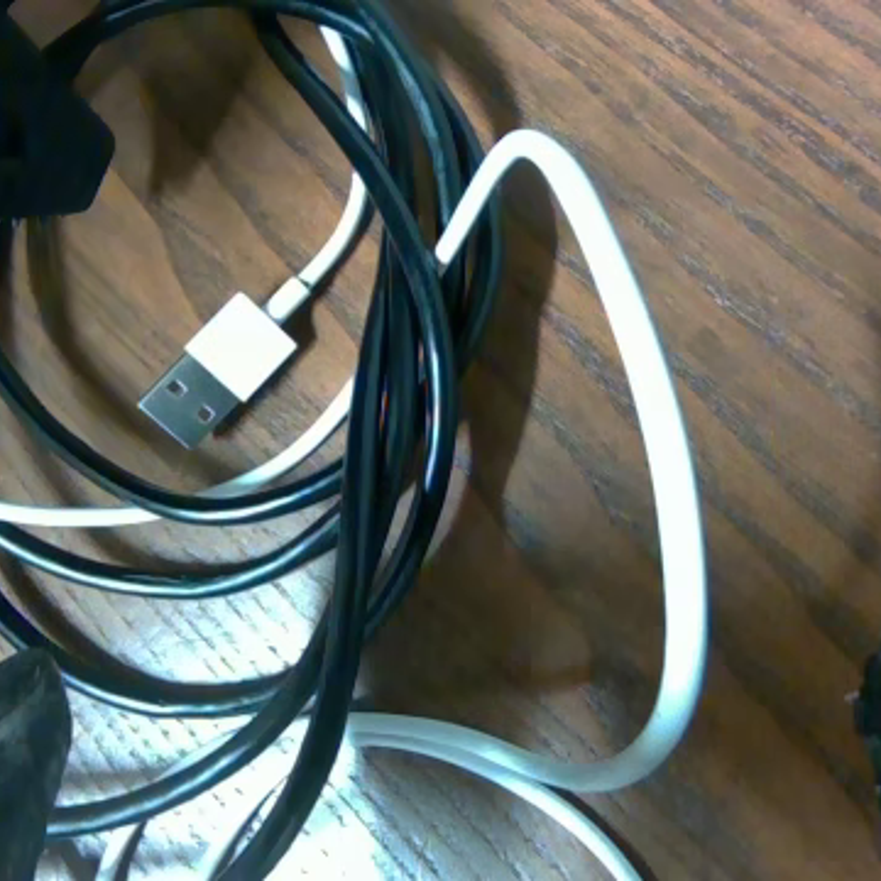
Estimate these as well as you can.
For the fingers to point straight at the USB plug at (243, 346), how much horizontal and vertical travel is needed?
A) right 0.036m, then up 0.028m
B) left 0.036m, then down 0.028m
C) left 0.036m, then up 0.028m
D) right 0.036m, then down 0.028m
C

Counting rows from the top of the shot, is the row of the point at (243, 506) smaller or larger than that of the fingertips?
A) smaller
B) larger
A

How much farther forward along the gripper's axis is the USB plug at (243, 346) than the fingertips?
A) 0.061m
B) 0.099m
A

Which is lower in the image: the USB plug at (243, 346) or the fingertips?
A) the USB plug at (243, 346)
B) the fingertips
B

